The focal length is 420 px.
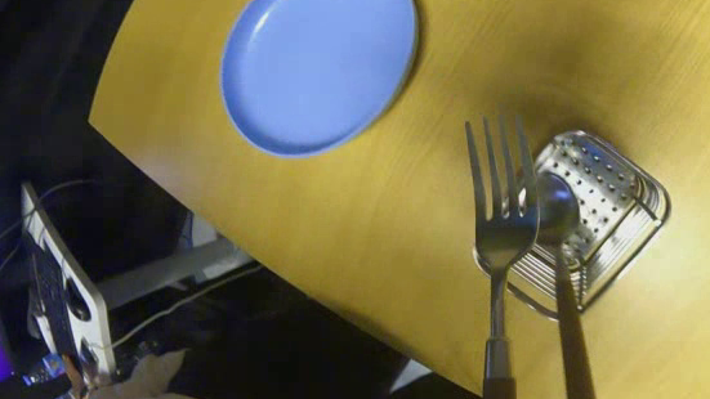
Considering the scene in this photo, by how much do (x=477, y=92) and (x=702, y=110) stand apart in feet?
0.55

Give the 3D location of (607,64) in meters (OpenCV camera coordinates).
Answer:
(0.167, -0.119, 0.250)

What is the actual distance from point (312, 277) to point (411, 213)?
136 mm

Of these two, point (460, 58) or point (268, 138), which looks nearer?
point (460, 58)

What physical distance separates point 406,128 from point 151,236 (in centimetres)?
138.0

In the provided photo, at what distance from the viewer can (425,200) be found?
33.5 centimetres

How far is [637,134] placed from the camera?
0.795 feet

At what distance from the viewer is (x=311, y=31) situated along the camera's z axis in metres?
0.37

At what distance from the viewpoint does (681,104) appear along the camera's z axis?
0.732 feet

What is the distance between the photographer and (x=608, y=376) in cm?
26.1

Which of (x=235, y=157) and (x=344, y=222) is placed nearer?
(x=344, y=222)

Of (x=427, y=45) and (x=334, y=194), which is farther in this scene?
(x=334, y=194)

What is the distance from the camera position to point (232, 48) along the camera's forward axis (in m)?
0.40

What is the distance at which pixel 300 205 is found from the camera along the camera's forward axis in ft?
1.33

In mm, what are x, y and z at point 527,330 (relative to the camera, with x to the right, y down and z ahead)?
(134, 120, 300)

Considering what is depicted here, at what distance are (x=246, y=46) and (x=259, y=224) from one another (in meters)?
0.21

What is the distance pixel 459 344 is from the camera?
0.34 metres
